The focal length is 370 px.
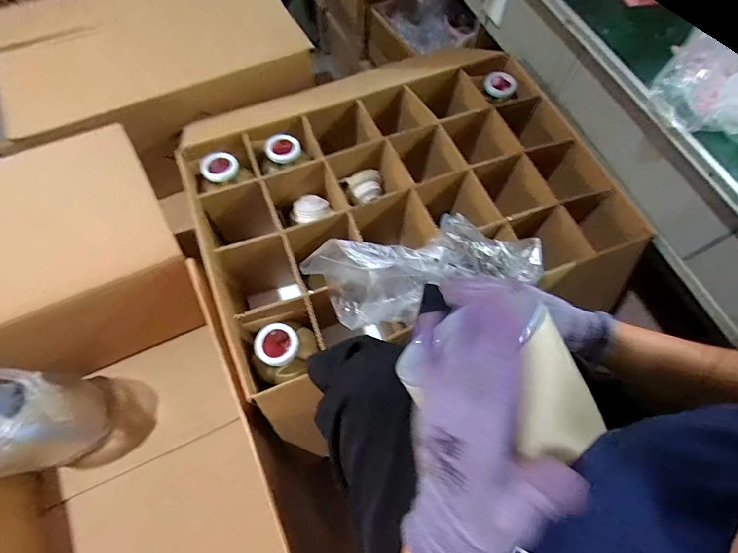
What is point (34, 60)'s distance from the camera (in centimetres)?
103.8

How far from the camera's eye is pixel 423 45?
153.7 centimetres

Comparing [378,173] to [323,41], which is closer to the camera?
[378,173]

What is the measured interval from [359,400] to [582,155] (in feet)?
2.02

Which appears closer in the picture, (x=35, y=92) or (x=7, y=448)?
(x=7, y=448)

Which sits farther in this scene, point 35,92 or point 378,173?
point 35,92

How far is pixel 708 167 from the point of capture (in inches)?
19.62

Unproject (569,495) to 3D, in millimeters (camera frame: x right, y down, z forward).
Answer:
(89, 97, 164)

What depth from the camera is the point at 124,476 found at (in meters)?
0.72

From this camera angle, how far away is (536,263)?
0.52 meters

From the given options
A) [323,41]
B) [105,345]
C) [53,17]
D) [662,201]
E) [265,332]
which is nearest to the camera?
[265,332]

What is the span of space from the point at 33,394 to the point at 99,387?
0.757ft

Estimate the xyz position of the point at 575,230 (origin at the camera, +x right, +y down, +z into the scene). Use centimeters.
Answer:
(37.1, -8.2, 66.3)

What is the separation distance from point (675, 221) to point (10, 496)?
123.7 centimetres

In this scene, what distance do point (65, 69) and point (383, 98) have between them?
969mm

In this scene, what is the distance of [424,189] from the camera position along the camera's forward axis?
63.8 centimetres

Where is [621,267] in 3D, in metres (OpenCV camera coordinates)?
(0.436, -0.015, 0.638)

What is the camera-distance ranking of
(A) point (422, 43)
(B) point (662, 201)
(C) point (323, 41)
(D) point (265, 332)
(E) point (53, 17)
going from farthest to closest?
(C) point (323, 41)
(A) point (422, 43)
(E) point (53, 17)
(B) point (662, 201)
(D) point (265, 332)

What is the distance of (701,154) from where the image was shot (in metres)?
0.50

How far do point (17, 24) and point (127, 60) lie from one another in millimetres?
260

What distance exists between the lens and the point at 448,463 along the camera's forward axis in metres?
0.22

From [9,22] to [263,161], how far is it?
36.66 inches

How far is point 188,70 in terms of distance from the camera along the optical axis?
108.6 centimetres
